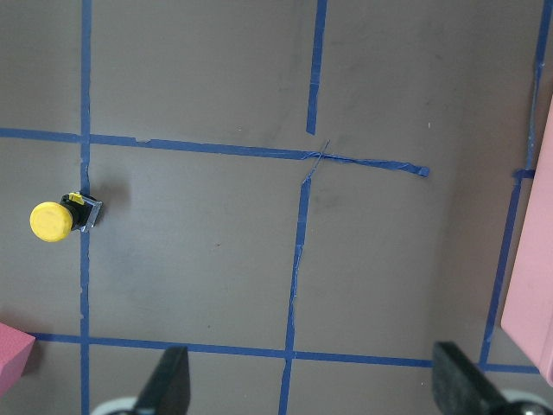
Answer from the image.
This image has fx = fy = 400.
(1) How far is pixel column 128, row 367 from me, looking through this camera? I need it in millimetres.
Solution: 480
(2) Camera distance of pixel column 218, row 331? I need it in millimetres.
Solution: 473
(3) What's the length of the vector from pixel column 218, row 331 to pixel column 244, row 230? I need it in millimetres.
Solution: 127
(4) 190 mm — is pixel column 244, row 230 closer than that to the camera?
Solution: no
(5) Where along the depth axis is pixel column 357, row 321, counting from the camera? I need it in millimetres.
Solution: 473
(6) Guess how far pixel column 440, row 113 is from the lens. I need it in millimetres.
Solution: 433
